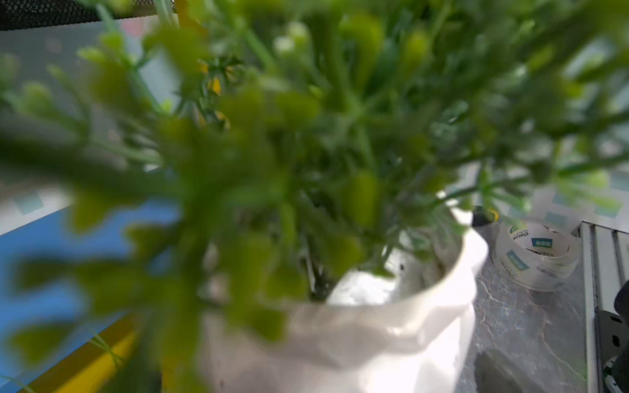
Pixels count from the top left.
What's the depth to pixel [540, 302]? 417mm.
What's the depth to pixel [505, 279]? 452mm.
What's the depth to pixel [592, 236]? 520mm.
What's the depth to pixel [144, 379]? 89mm.
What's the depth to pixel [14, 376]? 207mm.
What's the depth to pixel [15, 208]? 490mm.
